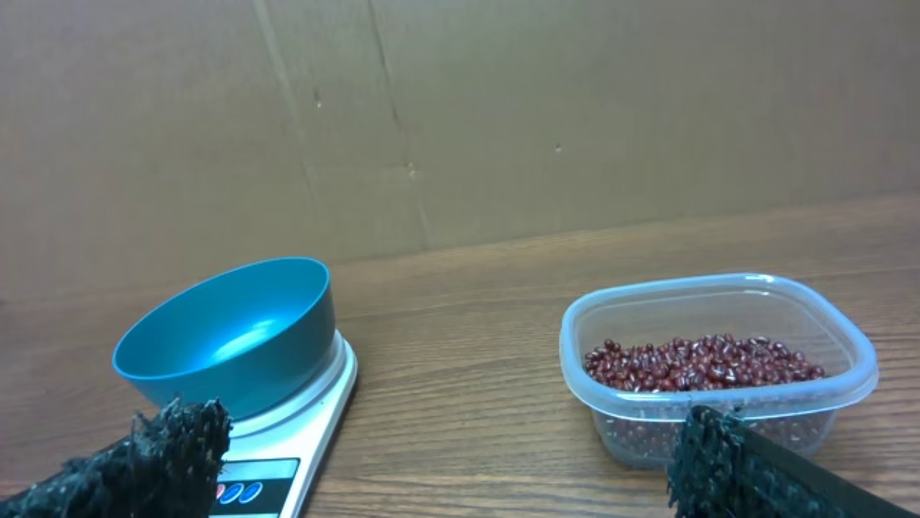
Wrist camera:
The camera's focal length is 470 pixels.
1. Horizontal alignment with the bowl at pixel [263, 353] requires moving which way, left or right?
I'm going with left.
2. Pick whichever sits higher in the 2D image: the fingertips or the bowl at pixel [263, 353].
In the 2D image, the bowl at pixel [263, 353] appears higher than the fingertips.
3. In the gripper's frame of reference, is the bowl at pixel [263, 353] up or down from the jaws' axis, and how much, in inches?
Move the gripper 4.7 in down.
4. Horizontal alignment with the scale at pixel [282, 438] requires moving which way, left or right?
I'm going with left.
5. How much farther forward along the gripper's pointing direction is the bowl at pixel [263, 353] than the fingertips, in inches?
7.4 in more.
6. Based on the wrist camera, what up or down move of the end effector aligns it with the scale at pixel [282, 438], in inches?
Nudge it 7.5 in down.
